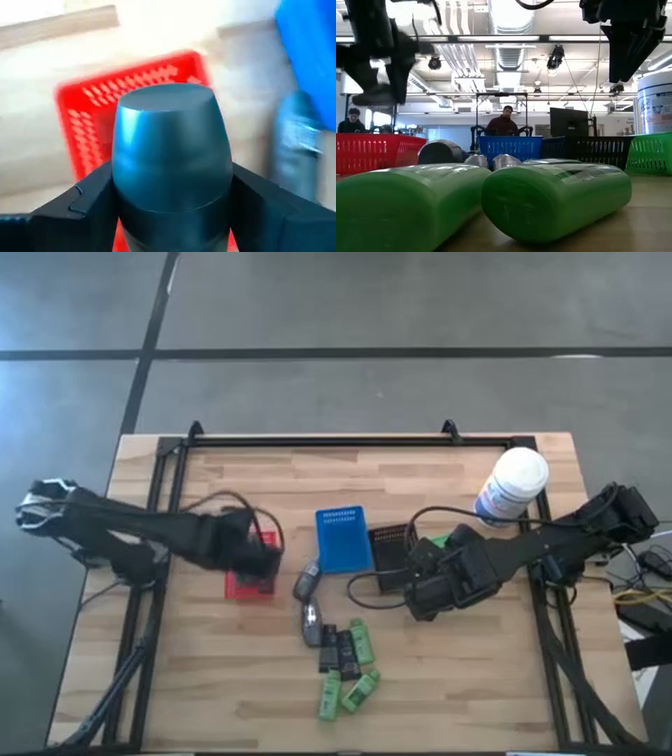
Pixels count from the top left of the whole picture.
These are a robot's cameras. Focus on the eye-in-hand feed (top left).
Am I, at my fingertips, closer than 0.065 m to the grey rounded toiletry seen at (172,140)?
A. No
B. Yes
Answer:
B
